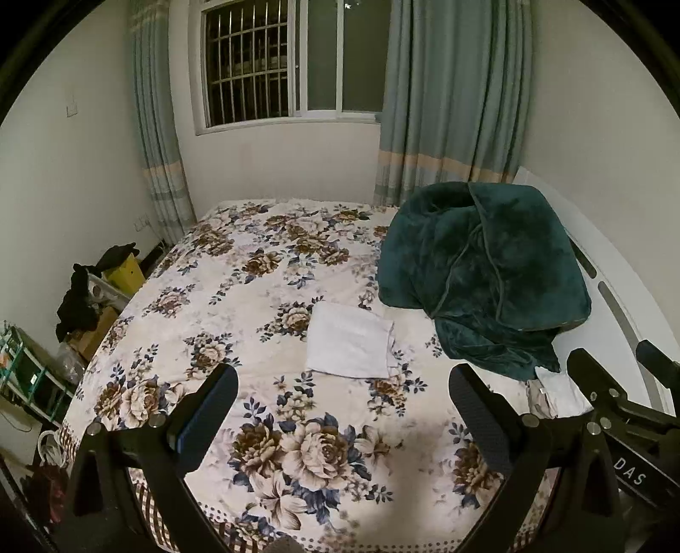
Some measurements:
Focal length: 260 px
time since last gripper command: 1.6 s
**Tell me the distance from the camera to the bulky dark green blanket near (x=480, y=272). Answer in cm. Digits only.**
83.5

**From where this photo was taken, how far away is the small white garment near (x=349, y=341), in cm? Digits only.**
78.5

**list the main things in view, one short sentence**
I can see a bed with a floral cover, a white cloth, a dark green blanket, curtains, a barred window, a white headboard, clutter on the left and black gripper parts.

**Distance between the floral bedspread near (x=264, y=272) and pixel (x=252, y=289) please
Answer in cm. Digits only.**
9.6

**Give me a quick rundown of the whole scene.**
It's a bedroom with a large bed under a window, seen between dark gripper arms. A folded white cloth lies mid-bed on the flower-print cover, and a bulky dark green blanket is heaped near the headboard on the right. Assorted clutter is piled on the left side of the room.

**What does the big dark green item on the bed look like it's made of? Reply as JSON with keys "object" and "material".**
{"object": "dark green blanket", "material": "soft plush fabric"}

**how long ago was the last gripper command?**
The last gripper command was 1.6 s ago.

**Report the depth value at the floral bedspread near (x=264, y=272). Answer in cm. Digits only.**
98.8

